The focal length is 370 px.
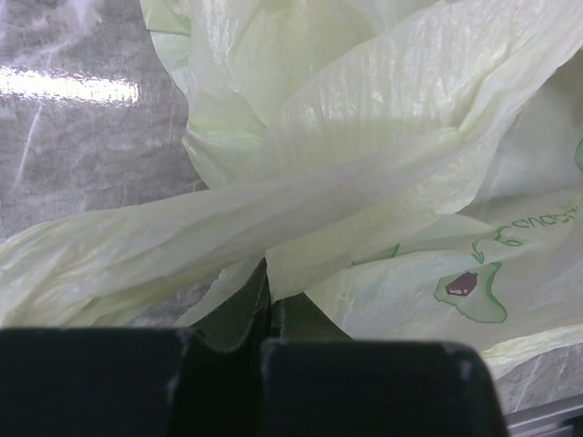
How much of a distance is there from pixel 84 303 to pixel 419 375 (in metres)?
0.168

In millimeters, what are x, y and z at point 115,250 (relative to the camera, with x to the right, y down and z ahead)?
(-78, 14, 163)

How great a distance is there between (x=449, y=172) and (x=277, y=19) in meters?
0.109

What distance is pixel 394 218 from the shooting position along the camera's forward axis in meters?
0.158

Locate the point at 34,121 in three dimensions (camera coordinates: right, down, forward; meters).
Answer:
(-0.110, -0.041, 0.158)

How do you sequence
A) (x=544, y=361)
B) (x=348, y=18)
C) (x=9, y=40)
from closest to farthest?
1. (x=9, y=40)
2. (x=348, y=18)
3. (x=544, y=361)

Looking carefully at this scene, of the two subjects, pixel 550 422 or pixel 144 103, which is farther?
pixel 550 422

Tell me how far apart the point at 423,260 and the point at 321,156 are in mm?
93

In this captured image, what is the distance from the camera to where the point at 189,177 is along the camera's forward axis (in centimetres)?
18.3

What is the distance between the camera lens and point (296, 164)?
16.0 cm

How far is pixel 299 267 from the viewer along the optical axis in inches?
5.27

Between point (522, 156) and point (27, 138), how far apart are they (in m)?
0.276

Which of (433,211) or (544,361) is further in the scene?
(544,361)

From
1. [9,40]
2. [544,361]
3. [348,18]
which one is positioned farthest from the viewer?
[544,361]

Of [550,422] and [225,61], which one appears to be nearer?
[225,61]

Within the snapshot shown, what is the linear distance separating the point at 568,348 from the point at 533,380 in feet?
0.145

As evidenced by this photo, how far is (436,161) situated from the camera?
15.3 cm

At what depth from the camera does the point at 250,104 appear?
0.178m

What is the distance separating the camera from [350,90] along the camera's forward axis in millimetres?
156

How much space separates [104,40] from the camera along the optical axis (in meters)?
0.161

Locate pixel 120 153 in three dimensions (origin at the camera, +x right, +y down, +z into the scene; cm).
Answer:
(-8.0, -3.0, 17.1)

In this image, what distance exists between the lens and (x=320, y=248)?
0.477 ft

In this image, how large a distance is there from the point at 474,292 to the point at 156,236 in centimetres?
18.1
